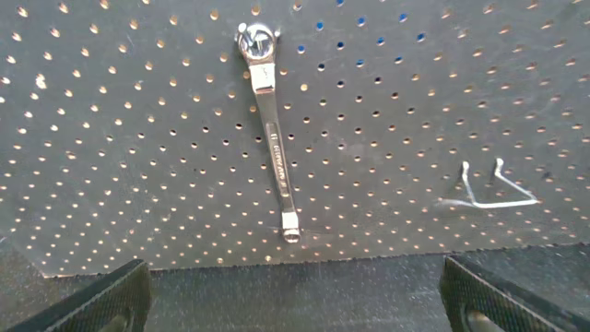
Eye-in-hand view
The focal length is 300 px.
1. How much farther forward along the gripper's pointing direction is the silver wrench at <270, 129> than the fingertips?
approximately 14.3cm
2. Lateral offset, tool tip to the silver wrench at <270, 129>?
left: 2.3cm
